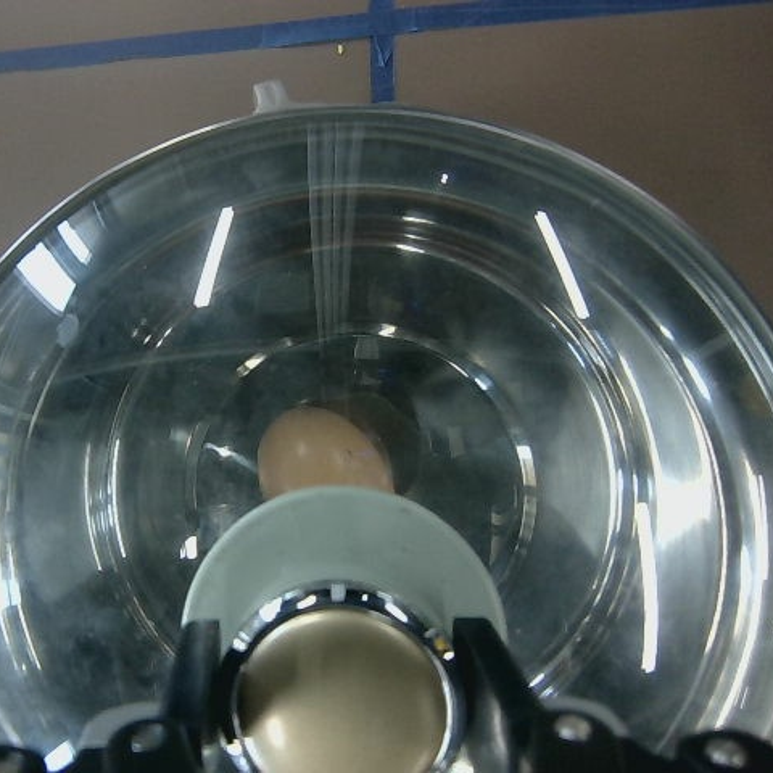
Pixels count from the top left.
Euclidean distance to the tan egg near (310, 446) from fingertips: 9.8 cm
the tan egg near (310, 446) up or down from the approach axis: up
